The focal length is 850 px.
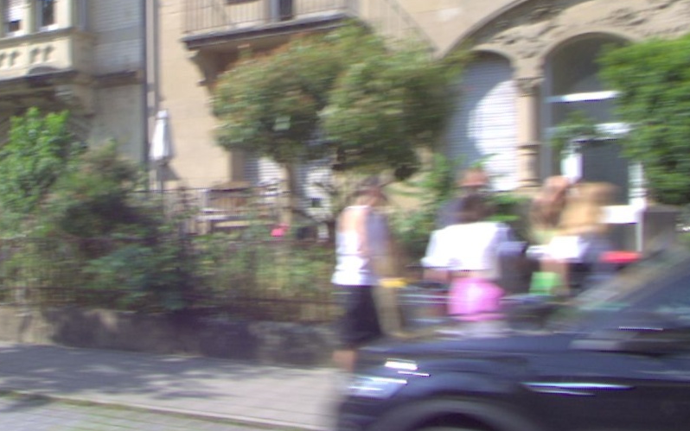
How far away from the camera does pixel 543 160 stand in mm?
14198

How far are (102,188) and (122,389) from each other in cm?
384

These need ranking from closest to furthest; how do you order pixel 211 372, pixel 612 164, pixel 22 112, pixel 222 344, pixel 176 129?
pixel 211 372 → pixel 222 344 → pixel 612 164 → pixel 176 129 → pixel 22 112

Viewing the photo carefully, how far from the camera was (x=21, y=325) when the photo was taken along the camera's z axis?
34.3 ft

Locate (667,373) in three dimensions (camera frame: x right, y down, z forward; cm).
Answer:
(126, 61, 365)

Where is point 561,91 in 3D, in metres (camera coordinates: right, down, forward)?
(3.31, -1.86, 14.21)

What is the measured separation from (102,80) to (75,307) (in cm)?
768

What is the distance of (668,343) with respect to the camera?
3546 millimetres

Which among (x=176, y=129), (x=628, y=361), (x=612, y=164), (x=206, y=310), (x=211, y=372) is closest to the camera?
(x=628, y=361)

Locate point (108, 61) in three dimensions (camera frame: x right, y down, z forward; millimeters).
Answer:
(-4857, -3050, 16951)

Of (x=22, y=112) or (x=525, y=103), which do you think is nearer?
(x=525, y=103)

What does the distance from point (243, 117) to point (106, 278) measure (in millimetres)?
2662

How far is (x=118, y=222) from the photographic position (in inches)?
438

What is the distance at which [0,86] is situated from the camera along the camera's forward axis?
16888mm

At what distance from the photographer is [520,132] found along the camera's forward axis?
47.3ft

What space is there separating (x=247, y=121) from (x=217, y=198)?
14.8ft

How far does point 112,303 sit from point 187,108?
680cm

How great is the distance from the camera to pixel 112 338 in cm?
985

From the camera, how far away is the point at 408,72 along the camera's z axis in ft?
30.0

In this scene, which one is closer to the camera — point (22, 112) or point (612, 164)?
point (612, 164)

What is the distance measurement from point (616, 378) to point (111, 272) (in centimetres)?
764

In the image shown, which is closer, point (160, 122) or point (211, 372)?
point (211, 372)

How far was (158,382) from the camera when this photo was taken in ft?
26.0
